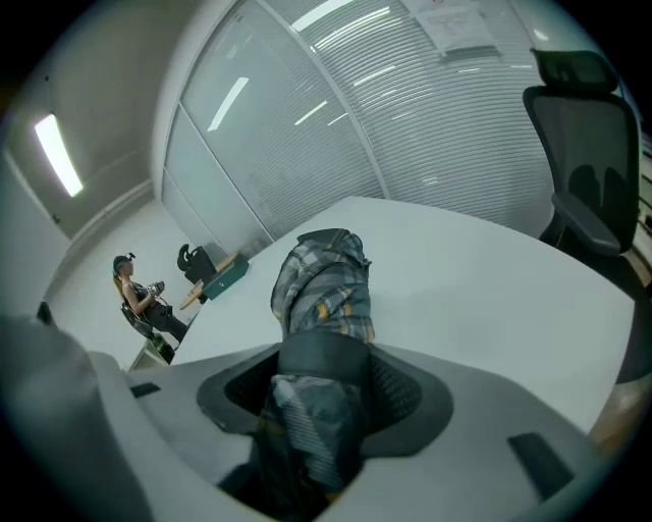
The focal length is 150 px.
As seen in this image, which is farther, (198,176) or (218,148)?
(198,176)

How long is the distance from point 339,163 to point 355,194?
19.6 centimetres

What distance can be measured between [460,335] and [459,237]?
17.5 cm

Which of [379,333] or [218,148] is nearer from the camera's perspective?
[379,333]

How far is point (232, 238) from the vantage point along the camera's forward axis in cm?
162.5

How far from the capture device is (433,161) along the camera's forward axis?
577 millimetres

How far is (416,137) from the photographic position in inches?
21.17

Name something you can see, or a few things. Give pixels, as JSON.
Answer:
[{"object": "person", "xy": [138, 297]}, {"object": "umbrella", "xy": [324, 276]}]

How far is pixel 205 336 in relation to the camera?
387 mm

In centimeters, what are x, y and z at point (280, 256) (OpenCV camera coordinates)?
(-17.8, -2.8, 58.4)

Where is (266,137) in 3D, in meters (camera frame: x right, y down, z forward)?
(-0.374, -0.791, 0.766)

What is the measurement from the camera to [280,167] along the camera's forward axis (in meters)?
0.892

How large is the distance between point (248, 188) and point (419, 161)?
118.7cm

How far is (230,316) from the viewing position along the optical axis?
1.320ft

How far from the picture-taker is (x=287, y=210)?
1113 millimetres

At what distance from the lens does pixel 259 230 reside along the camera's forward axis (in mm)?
1377

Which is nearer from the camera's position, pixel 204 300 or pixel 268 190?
pixel 268 190

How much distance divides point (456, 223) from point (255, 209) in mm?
1361
